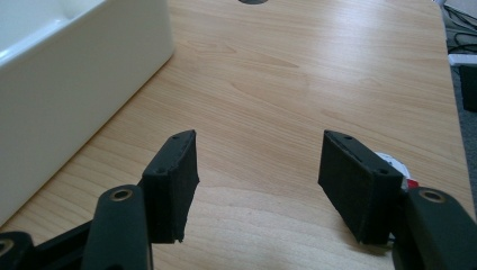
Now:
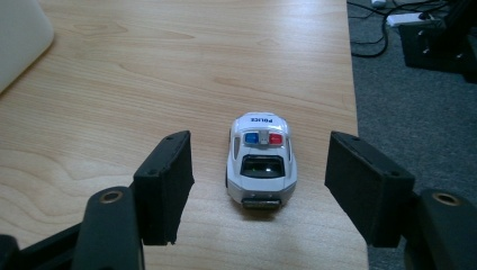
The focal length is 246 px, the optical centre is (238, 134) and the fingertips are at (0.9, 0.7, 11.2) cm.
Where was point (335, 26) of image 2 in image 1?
[437, 73]
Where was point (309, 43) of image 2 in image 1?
[412, 88]
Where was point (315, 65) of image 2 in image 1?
[420, 111]
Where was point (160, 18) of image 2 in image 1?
[264, 44]
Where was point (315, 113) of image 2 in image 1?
[423, 159]
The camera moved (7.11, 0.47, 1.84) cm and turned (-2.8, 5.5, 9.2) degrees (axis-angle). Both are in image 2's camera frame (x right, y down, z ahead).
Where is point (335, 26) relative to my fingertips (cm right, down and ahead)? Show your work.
Same point in image 1: (437, 73)
Lens distortion: small
With the camera's turn undone = (437, 73) rotated by (2.8, -5.5, -9.2) degrees = (391, 37)
Shift in x = 391 - 335 = 56 px
Pixels from centre = 391 - 238 = 153 px
Depth = (focal length * move right - pixels from centre * move ahead) / shift = (246 * 7.11 - 153 * 1.84) / 56 = (1749.06 - 281.52) / 56 = 1467.54 / 56 = 26.2 cm
Right of the camera ~ 10.5 cm
Down from the camera ~ -11.7 cm
From the fingertips = (right, down, depth) - fingertips = (10.5, -11.7, 26.2) - (0.9, 0.7, 11.2) = (9.6, -12.4, 15.0) cm
Between the fingers? no
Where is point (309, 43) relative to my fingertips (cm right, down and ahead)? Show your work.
Same point in image 1: (412, 88)
Lens distortion: small
With the camera's turn undone = (412, 88) rotated by (2.8, -5.5, -9.2) degrees = (371, 54)
Shift in x = 371 - 309 = 62 px
Pixels from centre = 371 - 238 = 133 px
Depth = (focal length * move right - pixels from centre * move ahead) / shift = (246 * 7.11 - 133 * 1.84) / 62 = (1749.06 - 244.72) / 62 = 1504.34 / 62 = 24.3 cm
Right of the camera ~ 7.1 cm
Down from the camera ~ -9.1 cm
From the fingertips = (right, down, depth) - fingertips = (7.1, -9.1, 24.3) - (0.9, 0.7, 11.2) = (6.2, -9.8, 13.1) cm
Between the fingers? no
